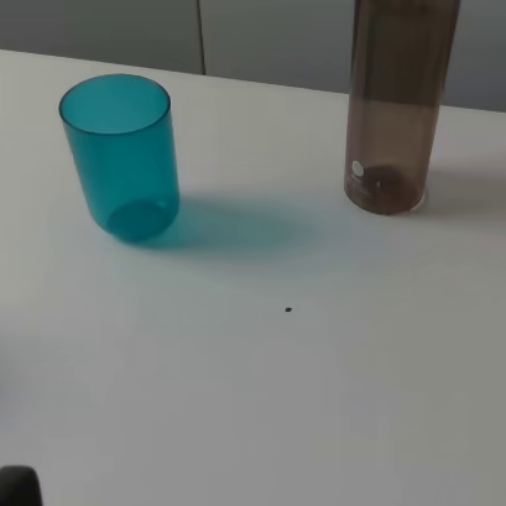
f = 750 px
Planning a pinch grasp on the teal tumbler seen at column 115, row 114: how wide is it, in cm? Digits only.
6.5

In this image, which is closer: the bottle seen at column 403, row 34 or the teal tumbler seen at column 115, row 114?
bottle

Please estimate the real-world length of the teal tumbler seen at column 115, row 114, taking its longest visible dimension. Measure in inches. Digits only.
4.5

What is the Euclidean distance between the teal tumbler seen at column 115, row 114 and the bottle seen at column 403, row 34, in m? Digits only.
0.217

